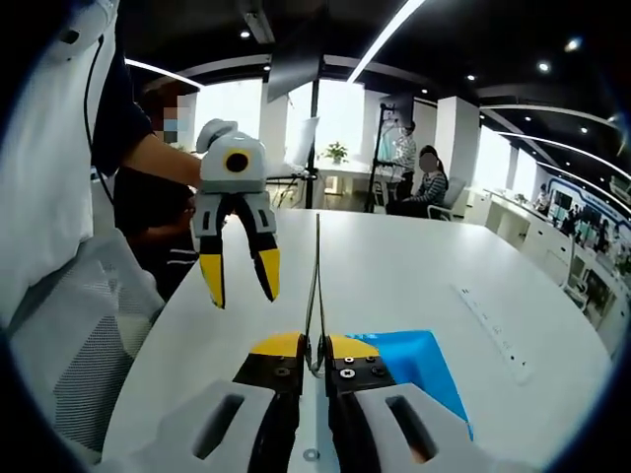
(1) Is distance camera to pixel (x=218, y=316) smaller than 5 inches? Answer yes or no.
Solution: no
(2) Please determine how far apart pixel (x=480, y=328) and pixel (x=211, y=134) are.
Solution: around 19.8 inches
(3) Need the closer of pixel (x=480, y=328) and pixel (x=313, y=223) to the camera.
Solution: pixel (x=480, y=328)
